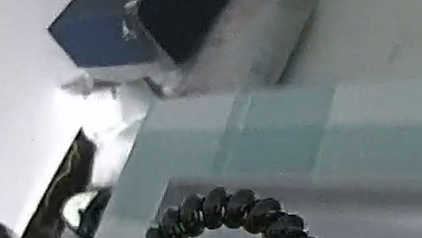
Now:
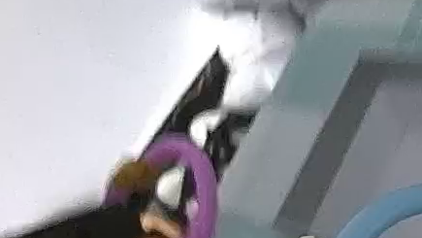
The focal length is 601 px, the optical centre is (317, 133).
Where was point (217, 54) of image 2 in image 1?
[81, 134]
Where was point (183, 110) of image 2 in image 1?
[55, 191]
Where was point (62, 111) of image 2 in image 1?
out of view
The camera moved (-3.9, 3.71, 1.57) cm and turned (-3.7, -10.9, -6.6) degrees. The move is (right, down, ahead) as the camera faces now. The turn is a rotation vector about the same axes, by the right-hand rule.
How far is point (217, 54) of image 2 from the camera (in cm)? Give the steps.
Same point in image 1: (81, 134)
Lens distortion: too large to triangulate
Depth ≈ 111.1 cm
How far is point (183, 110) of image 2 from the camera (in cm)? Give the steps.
Same point in image 1: (55, 191)
Lens distortion: too large to triangulate
Depth ≈ 108.3 cm
